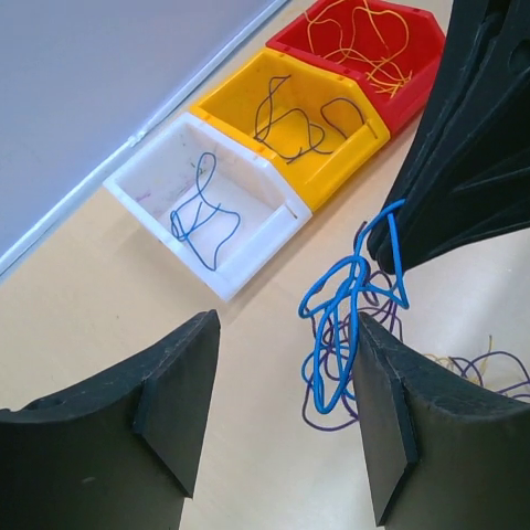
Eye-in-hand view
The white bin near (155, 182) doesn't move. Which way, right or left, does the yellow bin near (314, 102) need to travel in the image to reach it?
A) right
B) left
B
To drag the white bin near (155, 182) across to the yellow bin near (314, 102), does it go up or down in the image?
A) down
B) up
B
